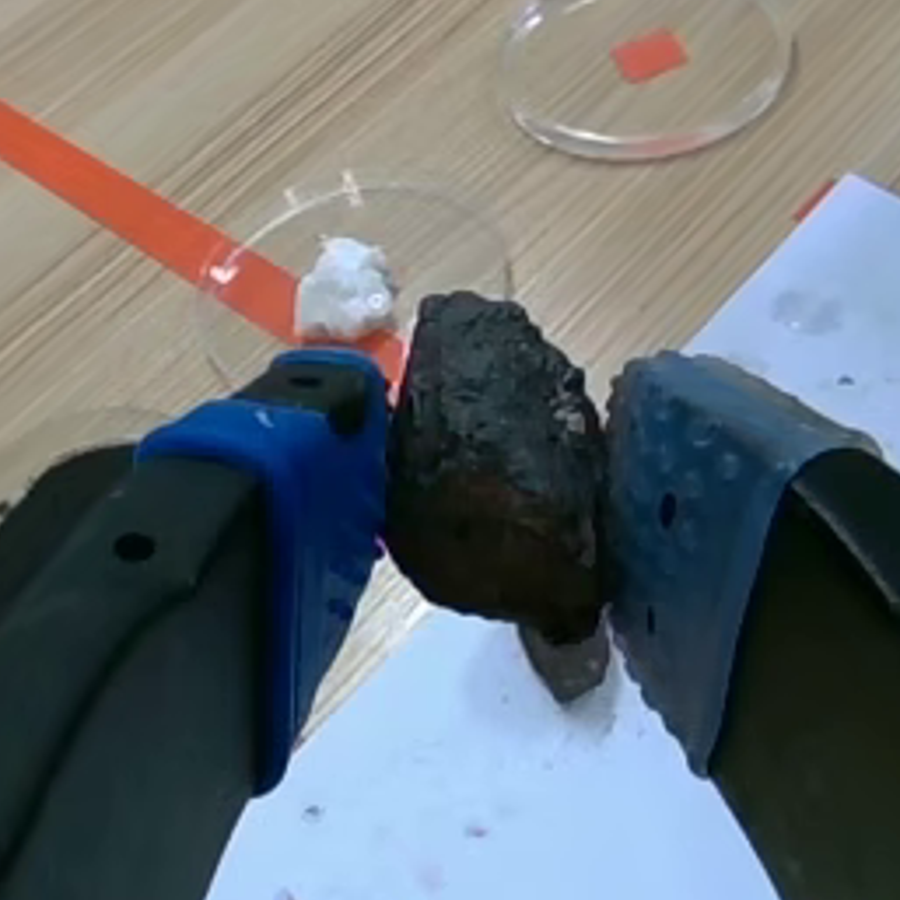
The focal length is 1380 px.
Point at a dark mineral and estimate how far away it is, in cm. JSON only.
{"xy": [499, 457], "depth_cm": 12.8}
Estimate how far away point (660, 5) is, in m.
0.456
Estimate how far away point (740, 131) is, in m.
0.411
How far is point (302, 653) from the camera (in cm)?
12.5
